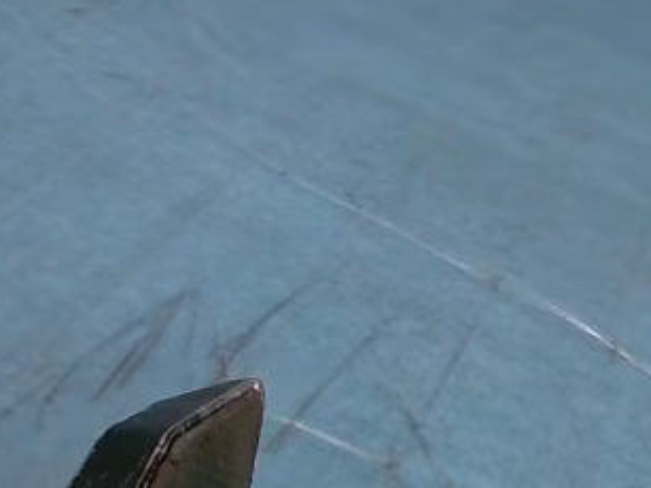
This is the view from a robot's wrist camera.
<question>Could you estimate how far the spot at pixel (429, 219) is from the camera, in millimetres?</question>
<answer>239</answer>
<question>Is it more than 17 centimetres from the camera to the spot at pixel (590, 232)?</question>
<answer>yes</answer>
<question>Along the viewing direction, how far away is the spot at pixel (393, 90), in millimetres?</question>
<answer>290</answer>
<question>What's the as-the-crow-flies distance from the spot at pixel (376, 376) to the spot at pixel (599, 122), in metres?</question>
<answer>0.164</answer>
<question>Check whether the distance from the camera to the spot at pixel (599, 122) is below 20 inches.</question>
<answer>yes</answer>
